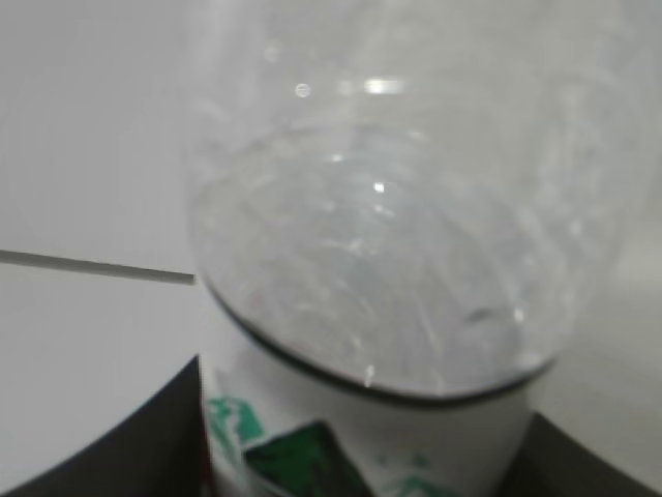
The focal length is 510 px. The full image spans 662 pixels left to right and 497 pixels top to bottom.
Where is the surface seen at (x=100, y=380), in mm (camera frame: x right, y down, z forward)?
(-155, 100, 346)

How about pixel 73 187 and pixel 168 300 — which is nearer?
pixel 73 187

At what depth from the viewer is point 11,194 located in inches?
11.90

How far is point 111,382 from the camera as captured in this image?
1.148ft

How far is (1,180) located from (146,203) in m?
0.081

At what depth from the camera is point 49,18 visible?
30.0 centimetres

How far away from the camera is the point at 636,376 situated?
18.4 cm

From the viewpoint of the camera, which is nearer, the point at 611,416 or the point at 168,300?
the point at 611,416

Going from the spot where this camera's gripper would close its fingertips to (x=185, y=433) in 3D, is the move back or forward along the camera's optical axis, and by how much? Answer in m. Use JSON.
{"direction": "back", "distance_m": 0.039}

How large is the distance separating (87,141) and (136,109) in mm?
36

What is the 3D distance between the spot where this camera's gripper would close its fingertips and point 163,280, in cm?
26.4

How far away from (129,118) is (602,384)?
0.982ft

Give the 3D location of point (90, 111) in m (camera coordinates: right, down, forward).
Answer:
(-0.149, -0.075, 0.318)

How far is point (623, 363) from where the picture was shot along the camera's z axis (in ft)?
0.618

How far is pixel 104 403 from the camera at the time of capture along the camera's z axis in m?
0.350

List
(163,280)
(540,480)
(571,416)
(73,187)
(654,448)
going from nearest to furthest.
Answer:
(540,480) < (654,448) < (571,416) < (73,187) < (163,280)

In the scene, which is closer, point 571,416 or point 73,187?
point 571,416

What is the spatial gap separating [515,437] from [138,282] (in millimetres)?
312

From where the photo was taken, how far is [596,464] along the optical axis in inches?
2.93

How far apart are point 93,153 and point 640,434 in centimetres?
31.8

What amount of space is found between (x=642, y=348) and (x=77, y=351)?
1.045 feet

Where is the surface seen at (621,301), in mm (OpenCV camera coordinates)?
(109, 26, 193)

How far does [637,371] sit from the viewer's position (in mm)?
184

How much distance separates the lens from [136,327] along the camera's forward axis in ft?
1.157

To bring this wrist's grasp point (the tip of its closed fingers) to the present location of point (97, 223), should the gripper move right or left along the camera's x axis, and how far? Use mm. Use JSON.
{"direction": "left", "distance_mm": 152}

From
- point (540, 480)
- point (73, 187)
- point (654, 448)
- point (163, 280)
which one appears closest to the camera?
point (540, 480)

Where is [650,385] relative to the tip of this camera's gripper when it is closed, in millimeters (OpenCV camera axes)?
(109, 22, 59)
